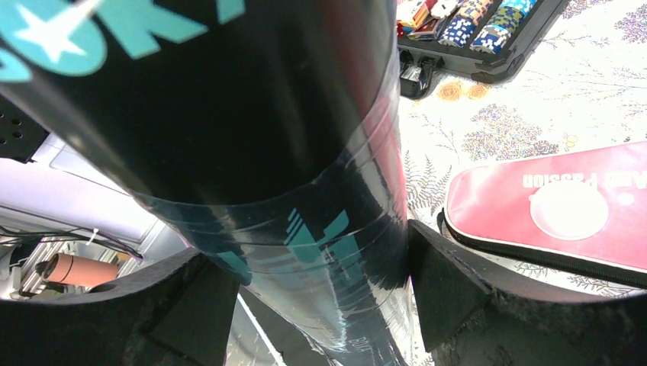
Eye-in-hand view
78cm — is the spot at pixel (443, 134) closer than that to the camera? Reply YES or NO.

YES

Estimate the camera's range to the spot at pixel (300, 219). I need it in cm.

7.3cm

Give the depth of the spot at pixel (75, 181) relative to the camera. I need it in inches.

26.9in

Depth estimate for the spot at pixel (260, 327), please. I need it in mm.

514mm

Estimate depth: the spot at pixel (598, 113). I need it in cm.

37.9cm

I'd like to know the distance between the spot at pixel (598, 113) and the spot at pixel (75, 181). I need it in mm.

899mm

